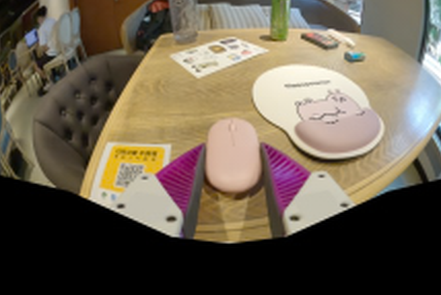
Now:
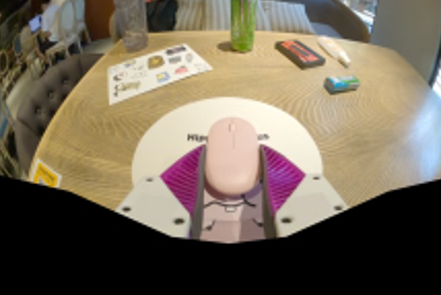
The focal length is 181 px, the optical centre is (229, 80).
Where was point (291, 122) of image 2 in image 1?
[337, 74]
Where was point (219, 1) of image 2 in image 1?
[225, 8]
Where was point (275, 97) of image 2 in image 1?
[320, 64]
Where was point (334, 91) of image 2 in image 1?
[352, 60]
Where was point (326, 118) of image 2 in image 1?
[354, 73]
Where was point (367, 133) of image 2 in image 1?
[380, 80]
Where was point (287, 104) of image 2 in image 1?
[328, 67]
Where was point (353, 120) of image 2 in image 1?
[369, 74]
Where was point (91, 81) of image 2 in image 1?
[156, 66]
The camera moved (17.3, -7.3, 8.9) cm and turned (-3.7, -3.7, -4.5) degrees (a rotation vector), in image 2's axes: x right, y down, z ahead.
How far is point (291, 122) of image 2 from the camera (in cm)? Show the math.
In image 1: (337, 74)
Lens distortion: too large to triangulate
Depth ≈ 23.8 cm
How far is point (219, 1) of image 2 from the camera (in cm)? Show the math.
In image 1: (225, 8)
Lens distortion: too large to triangulate
Depth ≈ 120.5 cm
